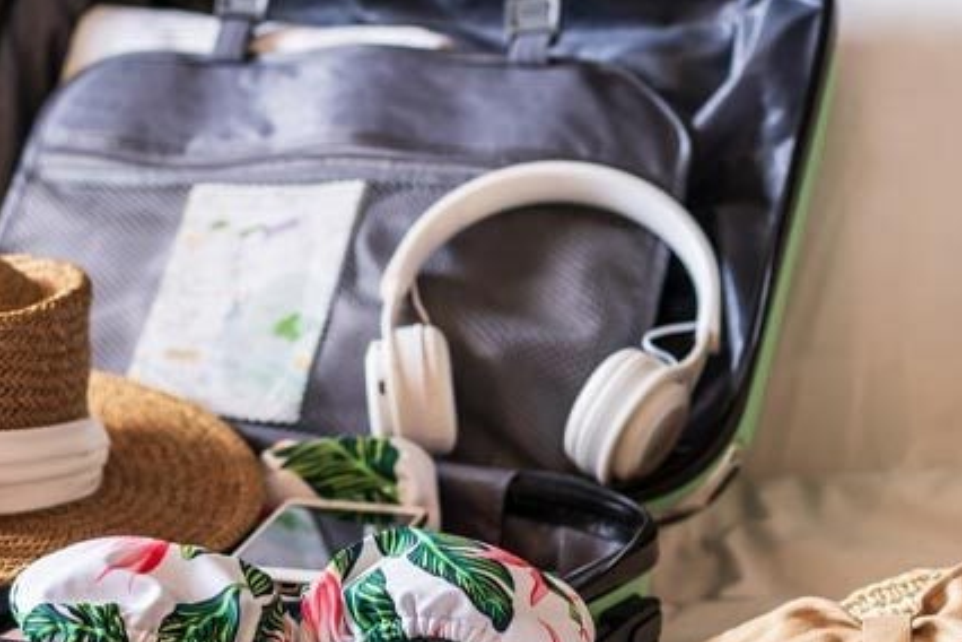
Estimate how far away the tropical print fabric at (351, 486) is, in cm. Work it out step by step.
Endpoints: (262, 460), (437, 485)
Actual size ≈ 9.5 cm
Apparent size = sqrt((437 - 262)^2 + (485 - 460)^2) = 177 px
Focal length ≈ 1970 px
Depth = focal length * actual size / apparent size = 1970 * 9.5 / 177 = 105.7 cm
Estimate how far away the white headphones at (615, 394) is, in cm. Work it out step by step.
Endpoints: (367, 349), (719, 347)
Actual size ≈ 19.5 cm
Apparent size = sqrt((719 - 367)^2 + (349 - 347)^2) = 352 px
Depth = focal length * actual size / apparent size = 1970 * 19.5 / 352 = 109.1 cm
